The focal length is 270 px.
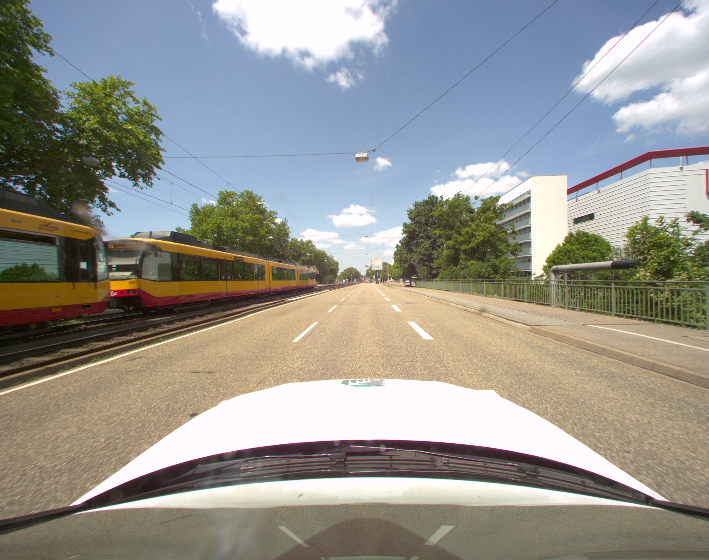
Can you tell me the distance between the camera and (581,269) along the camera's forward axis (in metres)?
31.5

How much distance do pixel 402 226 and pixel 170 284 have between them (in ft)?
128

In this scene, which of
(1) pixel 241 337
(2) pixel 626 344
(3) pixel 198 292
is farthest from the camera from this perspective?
(3) pixel 198 292

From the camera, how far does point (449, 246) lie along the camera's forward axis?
36.1m

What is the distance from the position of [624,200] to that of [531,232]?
713 inches

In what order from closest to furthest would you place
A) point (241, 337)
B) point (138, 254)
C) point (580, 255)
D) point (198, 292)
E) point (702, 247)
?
point (241, 337)
point (702, 247)
point (138, 254)
point (198, 292)
point (580, 255)

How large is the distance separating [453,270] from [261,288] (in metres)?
22.7

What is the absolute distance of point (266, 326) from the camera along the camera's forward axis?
8.69m

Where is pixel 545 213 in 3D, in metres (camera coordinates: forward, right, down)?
(59.48, 41.80, -14.43)

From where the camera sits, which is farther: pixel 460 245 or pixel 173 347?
pixel 460 245

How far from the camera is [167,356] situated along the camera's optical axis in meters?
5.38

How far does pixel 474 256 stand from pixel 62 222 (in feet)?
116

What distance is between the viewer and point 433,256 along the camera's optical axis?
4275 centimetres

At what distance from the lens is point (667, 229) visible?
788 centimetres

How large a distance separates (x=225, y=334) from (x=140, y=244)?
325 inches

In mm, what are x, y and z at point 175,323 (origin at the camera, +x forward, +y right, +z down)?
(10561, -7324, 1767)

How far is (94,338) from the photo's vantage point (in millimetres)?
7544

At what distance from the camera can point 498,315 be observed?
31.5 feet

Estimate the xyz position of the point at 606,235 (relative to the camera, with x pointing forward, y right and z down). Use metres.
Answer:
(60.77, 56.45, -9.67)

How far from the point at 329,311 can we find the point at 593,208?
79.6m

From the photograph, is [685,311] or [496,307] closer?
[685,311]

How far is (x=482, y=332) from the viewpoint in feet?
24.5

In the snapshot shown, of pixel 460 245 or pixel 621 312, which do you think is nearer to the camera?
pixel 621 312
